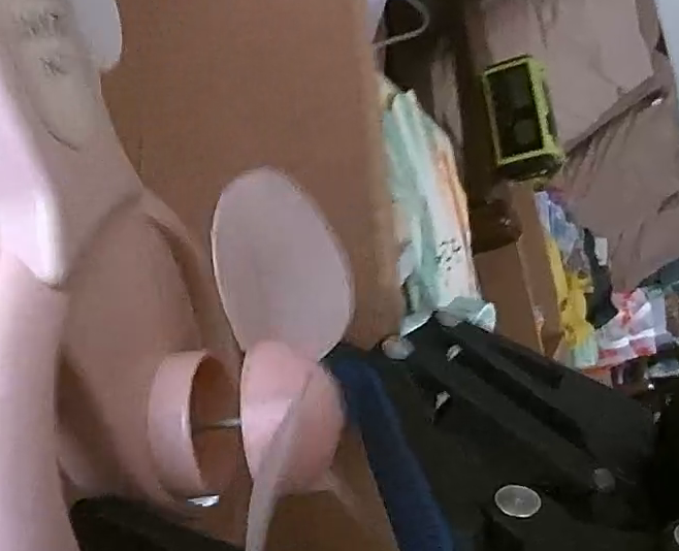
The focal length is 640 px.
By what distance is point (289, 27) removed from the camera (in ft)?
0.712

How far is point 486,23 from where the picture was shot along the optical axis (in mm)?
996

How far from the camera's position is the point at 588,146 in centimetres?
153.9

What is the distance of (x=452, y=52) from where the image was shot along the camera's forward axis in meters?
0.878

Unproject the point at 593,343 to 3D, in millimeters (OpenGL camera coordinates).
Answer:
(742, -204, -1729)

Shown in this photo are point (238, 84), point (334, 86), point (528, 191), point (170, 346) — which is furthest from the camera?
point (528, 191)

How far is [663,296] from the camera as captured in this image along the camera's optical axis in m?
2.750

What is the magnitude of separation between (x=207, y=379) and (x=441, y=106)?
0.848m

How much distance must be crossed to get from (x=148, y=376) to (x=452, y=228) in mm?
479

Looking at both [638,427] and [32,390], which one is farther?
[638,427]

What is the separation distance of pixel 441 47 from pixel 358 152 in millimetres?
799

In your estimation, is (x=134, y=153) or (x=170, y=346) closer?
(x=170, y=346)

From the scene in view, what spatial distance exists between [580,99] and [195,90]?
3.875 ft

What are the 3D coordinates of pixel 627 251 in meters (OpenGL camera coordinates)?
(0.972, 0.059, -1.968)

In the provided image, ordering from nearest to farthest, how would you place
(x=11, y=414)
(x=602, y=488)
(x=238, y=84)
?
(x=11, y=414)
(x=602, y=488)
(x=238, y=84)

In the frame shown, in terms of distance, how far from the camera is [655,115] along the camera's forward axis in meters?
1.479

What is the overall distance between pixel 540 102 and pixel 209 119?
643 mm

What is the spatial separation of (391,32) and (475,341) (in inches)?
33.69

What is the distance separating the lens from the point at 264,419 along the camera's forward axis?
3.60 inches

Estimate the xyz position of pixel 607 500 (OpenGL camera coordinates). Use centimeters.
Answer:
(6.4, -5.3, -13.3)

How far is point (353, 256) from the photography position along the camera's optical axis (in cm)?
18.2

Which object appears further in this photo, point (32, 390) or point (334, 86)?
point (334, 86)

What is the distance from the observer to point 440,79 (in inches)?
35.59
